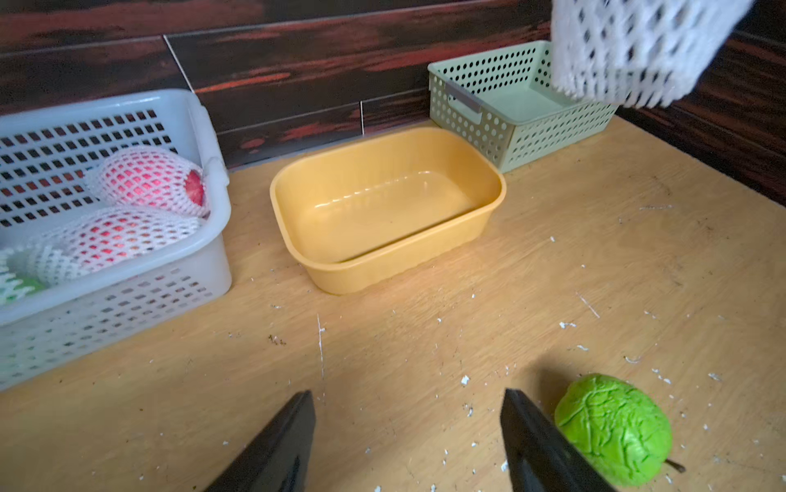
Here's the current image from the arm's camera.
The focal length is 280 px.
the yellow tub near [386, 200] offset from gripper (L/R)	21 millimetres to the left
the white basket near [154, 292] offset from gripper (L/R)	199 millimetres to the left
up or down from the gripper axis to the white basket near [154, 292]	down
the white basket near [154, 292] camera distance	220 millimetres
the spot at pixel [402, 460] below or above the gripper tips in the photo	below
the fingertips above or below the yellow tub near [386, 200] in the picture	below
